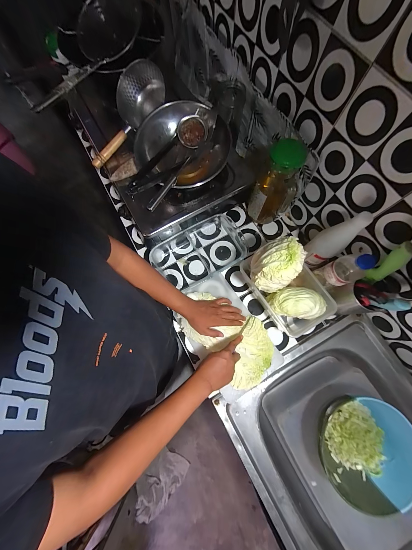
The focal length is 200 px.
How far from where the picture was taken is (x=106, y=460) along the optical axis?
0.30 metres

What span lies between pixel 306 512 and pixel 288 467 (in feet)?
0.30

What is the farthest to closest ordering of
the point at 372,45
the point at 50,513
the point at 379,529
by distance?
the point at 379,529 > the point at 372,45 > the point at 50,513

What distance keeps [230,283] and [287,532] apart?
60.3 centimetres

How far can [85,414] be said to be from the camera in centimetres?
23.3

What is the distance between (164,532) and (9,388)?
1.58 metres

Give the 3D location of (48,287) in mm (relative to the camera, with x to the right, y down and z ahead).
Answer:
(-157, 12, 196)

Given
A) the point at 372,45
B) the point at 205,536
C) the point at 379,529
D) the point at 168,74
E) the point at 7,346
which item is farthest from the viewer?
the point at 205,536

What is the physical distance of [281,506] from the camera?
0.47m

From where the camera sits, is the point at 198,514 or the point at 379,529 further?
the point at 198,514

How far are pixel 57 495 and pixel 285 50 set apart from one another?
2.675ft

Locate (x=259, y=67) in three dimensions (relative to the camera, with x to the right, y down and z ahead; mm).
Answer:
(130, -509, 484)

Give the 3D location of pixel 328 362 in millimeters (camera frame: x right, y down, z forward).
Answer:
(373, 267, 601)

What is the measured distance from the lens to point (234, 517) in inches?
42.73

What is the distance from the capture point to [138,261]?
0.44m

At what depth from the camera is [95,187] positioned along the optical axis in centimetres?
172.9

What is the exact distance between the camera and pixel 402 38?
10.57 inches

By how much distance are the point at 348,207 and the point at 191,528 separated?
5.534ft

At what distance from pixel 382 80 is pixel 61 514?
745mm

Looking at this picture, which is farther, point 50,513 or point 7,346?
point 50,513

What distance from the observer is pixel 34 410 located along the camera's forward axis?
17.8 cm

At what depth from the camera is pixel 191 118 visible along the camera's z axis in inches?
19.94

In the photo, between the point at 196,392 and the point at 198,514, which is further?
the point at 198,514
